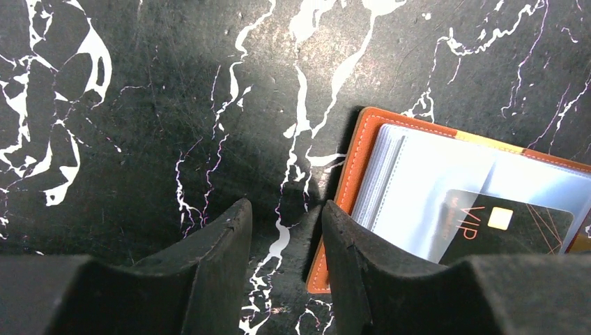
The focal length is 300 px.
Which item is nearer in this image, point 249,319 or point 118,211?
point 118,211

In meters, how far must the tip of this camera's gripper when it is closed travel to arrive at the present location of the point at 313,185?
0.02

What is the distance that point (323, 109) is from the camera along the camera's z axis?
0.470ft

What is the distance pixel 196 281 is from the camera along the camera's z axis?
6.4 centimetres

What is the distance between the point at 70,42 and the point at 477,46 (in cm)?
18.2

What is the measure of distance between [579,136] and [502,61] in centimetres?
7.6

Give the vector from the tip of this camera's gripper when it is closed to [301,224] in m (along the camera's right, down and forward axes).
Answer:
(0.008, 0.011, 0.010)

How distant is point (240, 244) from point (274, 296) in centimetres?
6.9

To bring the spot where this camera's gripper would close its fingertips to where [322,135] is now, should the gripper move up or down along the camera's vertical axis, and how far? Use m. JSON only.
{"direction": "up", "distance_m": 0.035}

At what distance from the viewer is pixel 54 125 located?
0.406 feet

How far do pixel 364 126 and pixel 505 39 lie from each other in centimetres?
8.5

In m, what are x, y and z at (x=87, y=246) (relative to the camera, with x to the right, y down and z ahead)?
(-0.096, 0.036, 0.142)

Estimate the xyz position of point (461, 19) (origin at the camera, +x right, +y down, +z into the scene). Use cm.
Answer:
(8.2, -7.2, 14.3)

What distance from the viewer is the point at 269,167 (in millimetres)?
147

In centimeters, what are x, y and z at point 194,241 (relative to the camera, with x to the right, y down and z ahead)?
(-2.9, 2.2, 9.1)

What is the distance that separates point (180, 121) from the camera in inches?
5.22

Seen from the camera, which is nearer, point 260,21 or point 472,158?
point 260,21

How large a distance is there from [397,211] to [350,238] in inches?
2.91

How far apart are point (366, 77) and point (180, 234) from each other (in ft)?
0.39

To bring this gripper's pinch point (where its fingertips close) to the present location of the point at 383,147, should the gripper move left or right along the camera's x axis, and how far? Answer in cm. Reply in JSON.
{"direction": "right", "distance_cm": 4.9}

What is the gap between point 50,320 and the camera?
0.03 m

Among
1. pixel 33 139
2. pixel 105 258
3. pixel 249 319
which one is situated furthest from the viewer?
pixel 249 319

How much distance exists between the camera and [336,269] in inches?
4.02

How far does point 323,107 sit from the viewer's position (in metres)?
0.14

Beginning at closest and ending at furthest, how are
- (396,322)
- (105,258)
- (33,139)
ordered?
(396,322) → (33,139) → (105,258)

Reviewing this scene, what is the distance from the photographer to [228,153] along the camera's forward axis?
14.1 centimetres

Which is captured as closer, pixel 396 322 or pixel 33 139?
pixel 396 322
